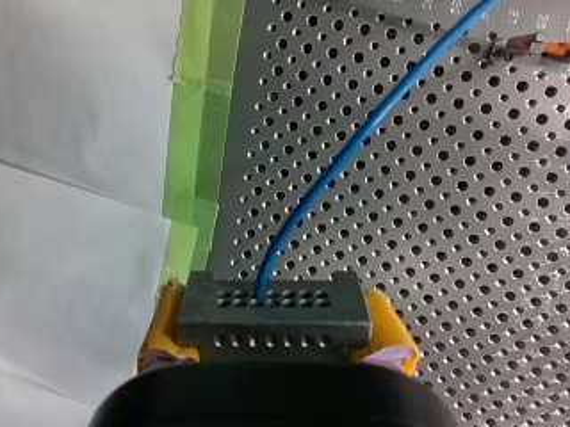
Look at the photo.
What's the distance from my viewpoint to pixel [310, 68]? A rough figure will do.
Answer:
424 mm.
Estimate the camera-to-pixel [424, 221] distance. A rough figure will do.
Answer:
439 mm.
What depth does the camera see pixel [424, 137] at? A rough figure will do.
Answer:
422 mm.
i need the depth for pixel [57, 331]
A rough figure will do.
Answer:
556 mm.
